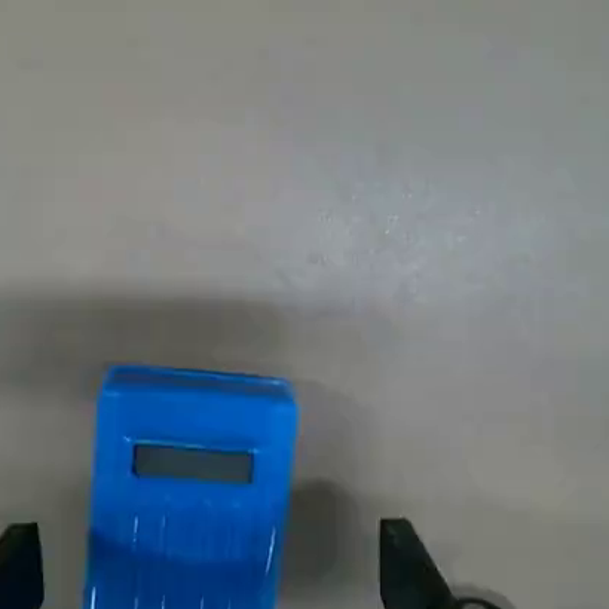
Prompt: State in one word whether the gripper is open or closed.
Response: Open

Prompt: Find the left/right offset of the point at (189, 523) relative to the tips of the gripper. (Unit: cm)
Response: Approximately 0.6 cm to the left.

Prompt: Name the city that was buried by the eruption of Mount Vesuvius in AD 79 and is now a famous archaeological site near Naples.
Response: The city was Pompeii.

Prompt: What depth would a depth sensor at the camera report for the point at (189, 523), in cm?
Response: Roughly 14.7 cm.

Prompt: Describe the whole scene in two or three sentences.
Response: A glossy blue plastic item with a dark rectangular slot or window near its top lies on a plain grey-beige surface. Two black gripper tips show at the bottom edge, one on either side of it. The rest of the surface is empty, with soft shadows and a faint patch of reflected light.

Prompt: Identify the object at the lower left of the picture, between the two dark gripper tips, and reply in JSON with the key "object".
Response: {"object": "blue plastic item with a rectangular slot or window"}

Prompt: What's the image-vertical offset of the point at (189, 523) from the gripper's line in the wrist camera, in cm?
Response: Just 0.4 cm up.

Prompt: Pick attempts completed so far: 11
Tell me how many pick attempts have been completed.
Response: 11 pick attempts

